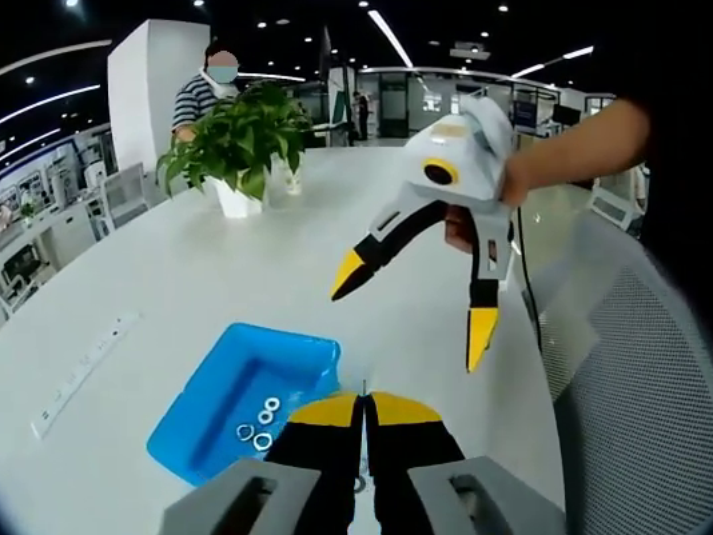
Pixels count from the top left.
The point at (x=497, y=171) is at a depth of 185 mm.
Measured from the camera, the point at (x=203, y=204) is 831 mm away.
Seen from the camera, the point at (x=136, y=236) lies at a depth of 656 mm.
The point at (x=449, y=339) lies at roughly 309 mm from the camera.
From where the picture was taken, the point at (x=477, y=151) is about 172 mm away.
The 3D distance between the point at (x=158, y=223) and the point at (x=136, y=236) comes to 93 mm.
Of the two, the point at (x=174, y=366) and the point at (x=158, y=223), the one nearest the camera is the point at (x=174, y=366).
